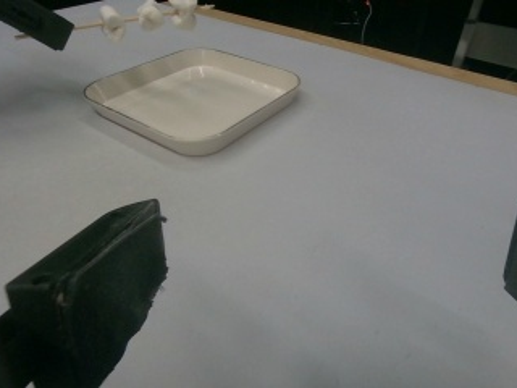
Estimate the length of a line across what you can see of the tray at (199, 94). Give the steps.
Actual size ~ 15.6 cm
Edges: (124, 126), (285, 71)
Apparent size = sqrt((285 - 124)**2 + (126 - 71)**2) = 170 px
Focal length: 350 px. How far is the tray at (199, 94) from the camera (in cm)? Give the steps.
Distance = focal length * actual size / apparent size = 350 * 15.6 / 170 = 32.1 cm
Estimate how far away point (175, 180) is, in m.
0.242
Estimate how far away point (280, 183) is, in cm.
24.4
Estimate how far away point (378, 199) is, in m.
0.235
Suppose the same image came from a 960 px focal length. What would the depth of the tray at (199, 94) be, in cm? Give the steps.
Distance = focal length * actual size / apparent size = 960 * 15.6 / 170 = 88.1 cm
